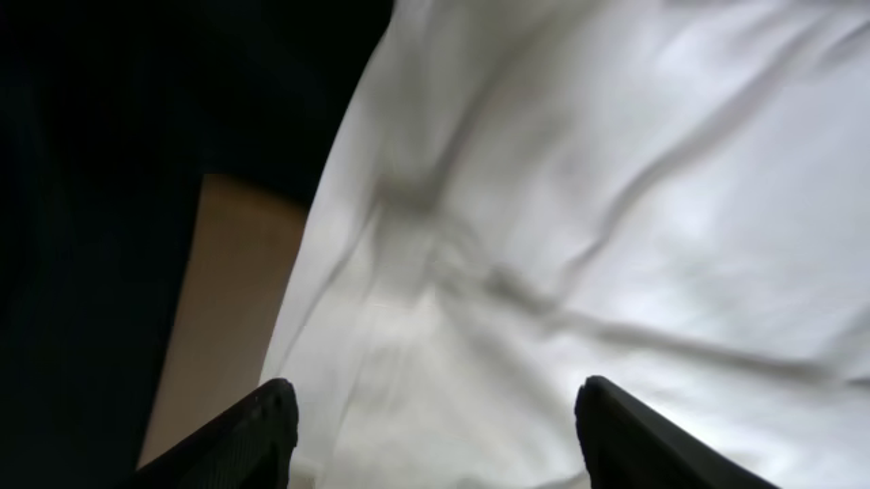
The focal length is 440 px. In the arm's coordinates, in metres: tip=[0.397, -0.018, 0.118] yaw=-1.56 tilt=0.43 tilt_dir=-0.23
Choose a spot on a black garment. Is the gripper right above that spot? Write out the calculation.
Black garment: at (161, 90)
Where the gripper would land: (407, 302)
Error right in the picture ≈ -0.111 m
Error up in the picture ≈ 0.098 m
Picture right, in the arm's axes = (cos(yaw), sin(yaw)) = (cos(-1.56), sin(-1.56)) = (0.011, -1.000)
Picture up, in the arm's axes = (-sin(yaw), cos(yaw)) = (1.000, 0.011)
Move = error right · picture right + error up · picture up = -0.111 · (0.011, -1.000) + 0.098 · (1.000, 0.011) = (0.097, 0.112) m
Goal = tip + move = (0.397, -0.018) + (0.097, 0.112) = (0.494, 0.094) m
Length of the move = √(0.097² + 0.112²) = 0.148 m
Lined up (within 0.02 m)? 0.148 ≥ 0.02, so no
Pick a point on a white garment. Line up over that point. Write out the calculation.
White garment: at (590, 212)
Where the gripper would land: (407, 302)
Error right in the picture ≈ 0.096 m
Error up in the picture ≈ 0.047 m
Picture right, in the arm's axes = (cos(yaw), sin(yaw)) = (cos(-1.56), sin(-1.56)) = (0.011, -1.000)
Picture up, in the arm's axes = (-sin(yaw), cos(yaw)) = (1.000, 0.011)
Move = error right · picture right + error up · picture up = 0.096 · (0.011, -1.000) + 0.047 · (1.000, 0.011) = (0.048, -0.095) m
Goal = tip + move = (0.397, -0.018) + (0.048, -0.095) = (0.445, -0.113) m
Length of the move = √(0.048² + (-0.095)²) = 0.106 m
Lined up before moving (within 0.02 m)? 0.106 ≥ 0.02, so no
